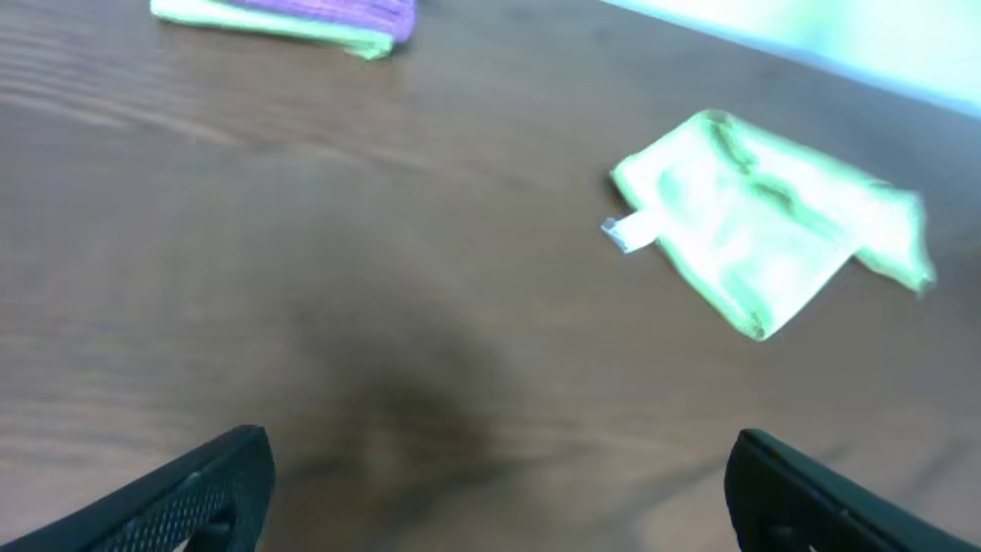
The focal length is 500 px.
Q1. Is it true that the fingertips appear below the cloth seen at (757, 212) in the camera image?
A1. yes

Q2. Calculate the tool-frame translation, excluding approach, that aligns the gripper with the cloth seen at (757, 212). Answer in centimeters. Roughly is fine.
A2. right: 22cm and down: 6cm

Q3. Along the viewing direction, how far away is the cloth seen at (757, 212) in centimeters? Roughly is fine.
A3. 41cm

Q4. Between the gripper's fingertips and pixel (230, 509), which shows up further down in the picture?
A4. pixel (230, 509)

